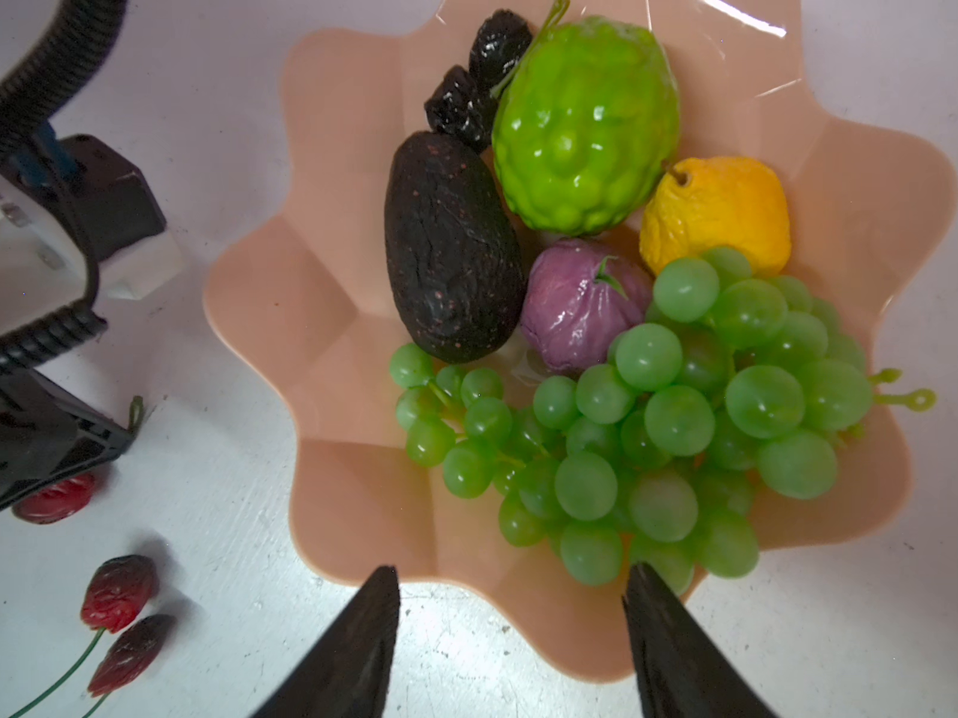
Would the purple ball near <577, 312> have a smaller row number than the bumpy green ball near <585, 138> in an image array where row 0 is the top?
1) yes 2) no
2
With y measured upward from the image's bottom edge, is the y of the bumpy green ball near <585, 138> less than the y of the avocado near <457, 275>?
1) yes 2) no
2
To make the purple ball near <577, 312>'s bounding box enclose the yellow lemon-like fruit near <724, 207> as well, do you extend it on the right or left side?
1) right 2) left
1
If the box drawn around the avocado is expanded until it covers the yellow lemon-like fruit near <724, 207> too, which vertical edge of the box stays where it was, the right or left one?
1) left 2) right
1
